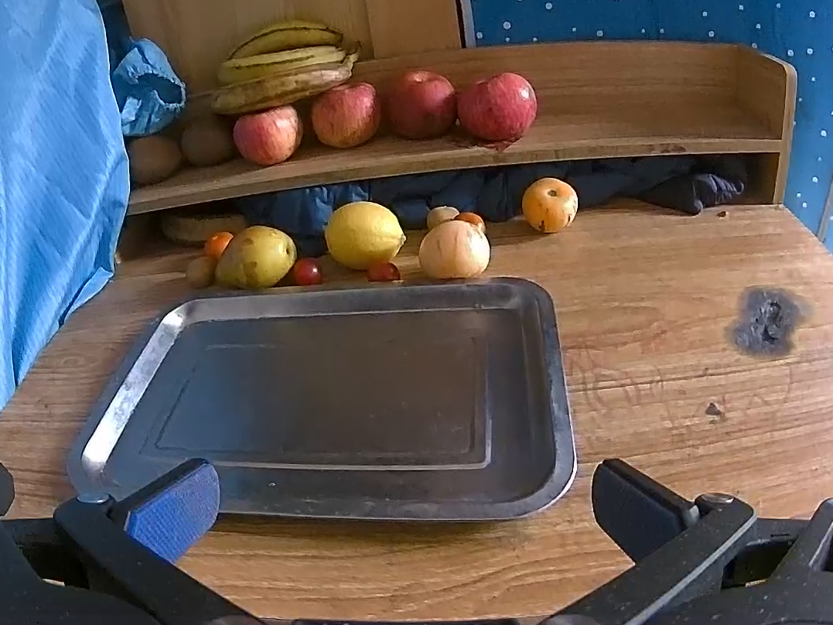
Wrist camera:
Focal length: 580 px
object width the lemon at pixel (361, 233) (inches) = 2.3
the round tan fruit at pixel (551, 202) span across (inches) = 1.8
the round tan fruit at pixel (551, 202)/the metal tray farther from lens = round tan fruit
